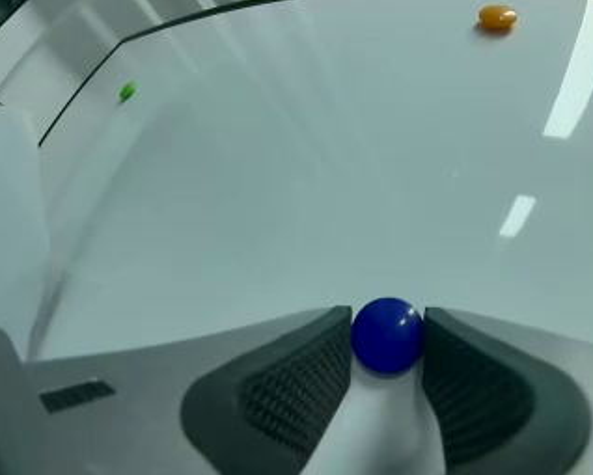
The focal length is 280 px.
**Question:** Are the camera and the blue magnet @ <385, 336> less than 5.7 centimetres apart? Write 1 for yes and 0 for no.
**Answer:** 0

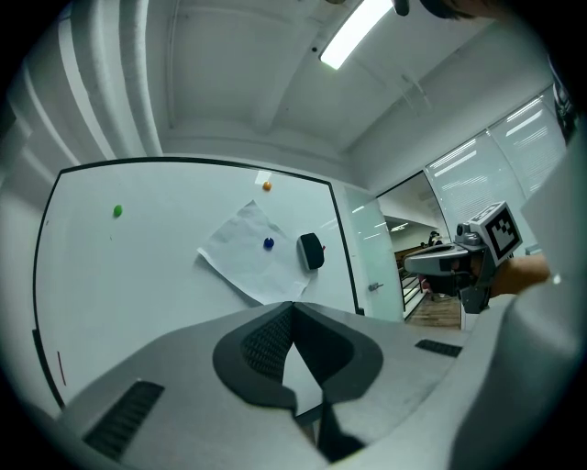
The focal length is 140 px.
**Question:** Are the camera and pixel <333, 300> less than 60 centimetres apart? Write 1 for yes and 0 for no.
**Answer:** 1

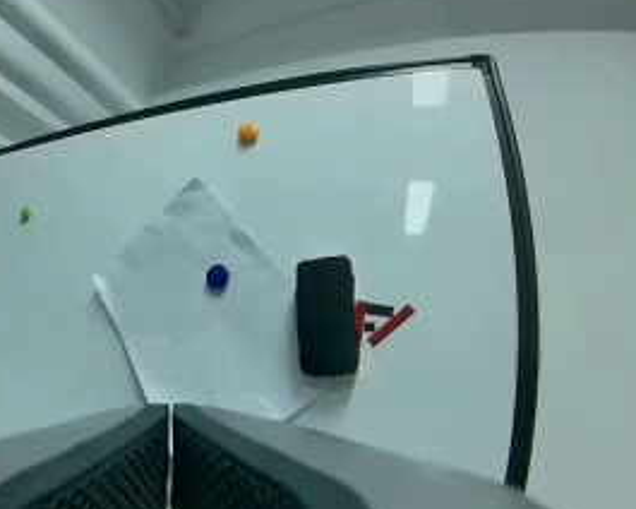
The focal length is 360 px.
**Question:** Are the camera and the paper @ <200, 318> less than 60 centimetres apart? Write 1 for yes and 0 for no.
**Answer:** 1

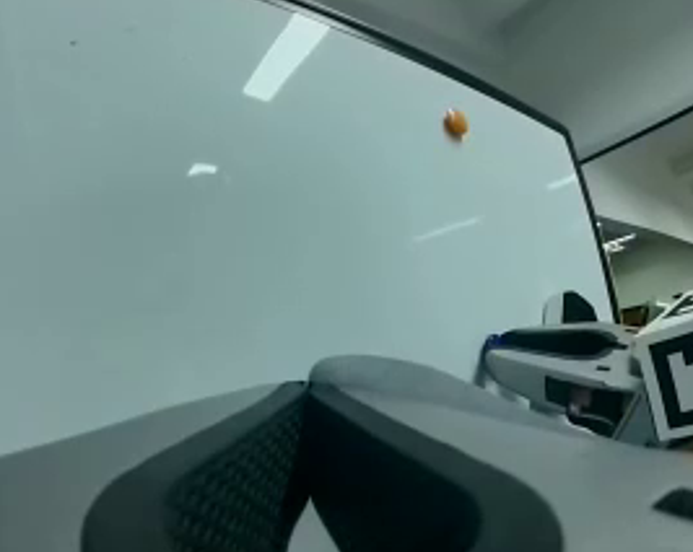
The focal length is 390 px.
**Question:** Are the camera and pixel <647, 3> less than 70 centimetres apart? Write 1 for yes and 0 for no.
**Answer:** 0

